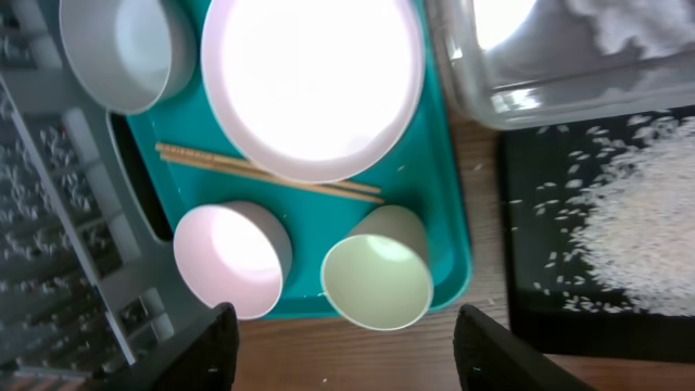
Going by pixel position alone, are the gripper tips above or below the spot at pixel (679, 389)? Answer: above
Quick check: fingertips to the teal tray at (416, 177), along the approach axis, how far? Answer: approx. 0.201 meters
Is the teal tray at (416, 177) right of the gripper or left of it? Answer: right
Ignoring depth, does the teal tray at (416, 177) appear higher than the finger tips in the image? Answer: yes
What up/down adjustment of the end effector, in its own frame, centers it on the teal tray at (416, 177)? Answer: 0.038 meters down
